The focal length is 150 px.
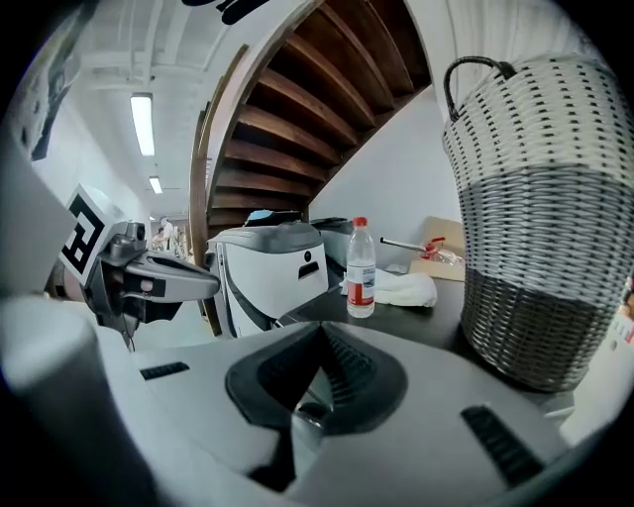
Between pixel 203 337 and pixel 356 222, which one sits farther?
pixel 203 337

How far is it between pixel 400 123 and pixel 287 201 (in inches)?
62.15

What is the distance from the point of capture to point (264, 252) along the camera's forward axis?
565 millimetres

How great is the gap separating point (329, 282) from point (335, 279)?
0.089m

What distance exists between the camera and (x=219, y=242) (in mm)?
662

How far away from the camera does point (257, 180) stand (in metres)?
1.292

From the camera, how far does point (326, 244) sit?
3.989ft

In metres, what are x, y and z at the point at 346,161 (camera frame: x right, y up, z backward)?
(0.287, 1.016, -1.546)

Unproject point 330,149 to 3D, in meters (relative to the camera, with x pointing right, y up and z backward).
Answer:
(0.098, 1.072, -1.393)

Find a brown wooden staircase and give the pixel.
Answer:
(307, 108)

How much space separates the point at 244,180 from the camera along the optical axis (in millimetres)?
1199

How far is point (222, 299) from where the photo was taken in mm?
711

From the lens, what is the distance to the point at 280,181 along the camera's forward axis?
1.496 meters

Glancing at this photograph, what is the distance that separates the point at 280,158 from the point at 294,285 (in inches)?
46.19

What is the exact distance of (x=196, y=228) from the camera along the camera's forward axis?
1123 millimetres

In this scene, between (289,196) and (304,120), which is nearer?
(304,120)

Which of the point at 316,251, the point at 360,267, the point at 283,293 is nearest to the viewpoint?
the point at 360,267

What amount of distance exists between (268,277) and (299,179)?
1.411 meters
